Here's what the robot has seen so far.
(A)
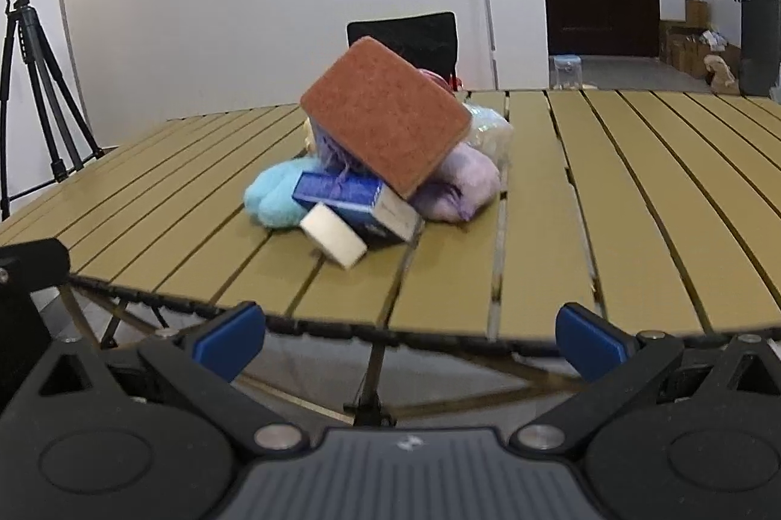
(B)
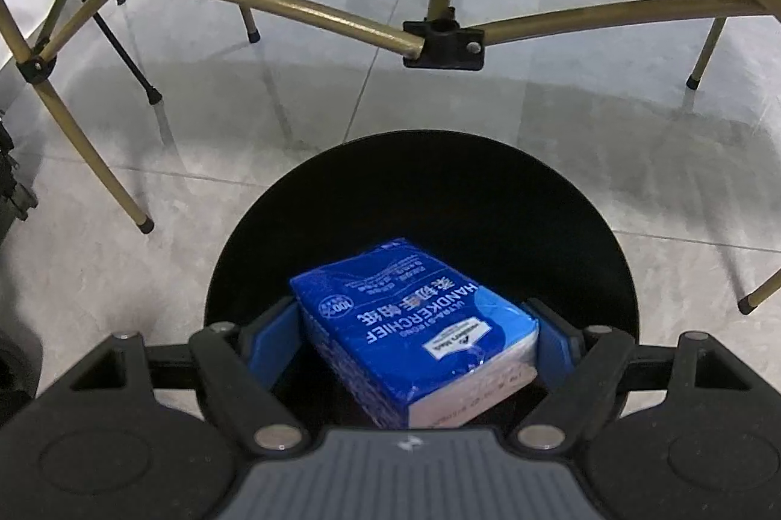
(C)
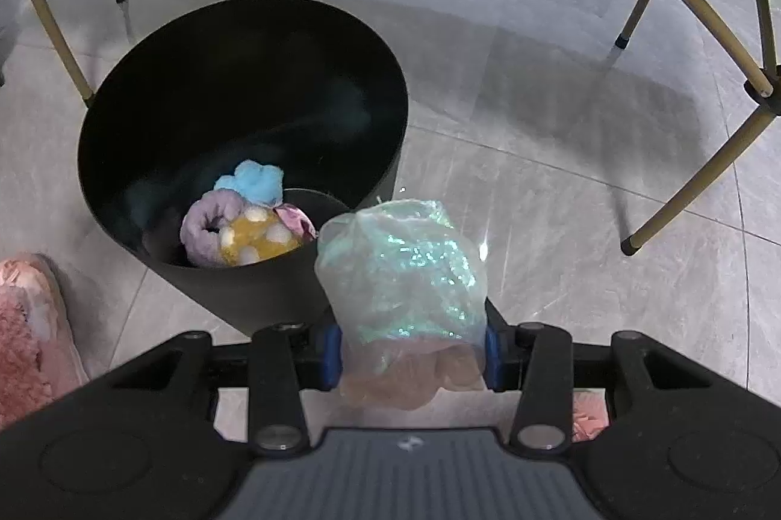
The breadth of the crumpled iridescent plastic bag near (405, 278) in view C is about 1.6 in.
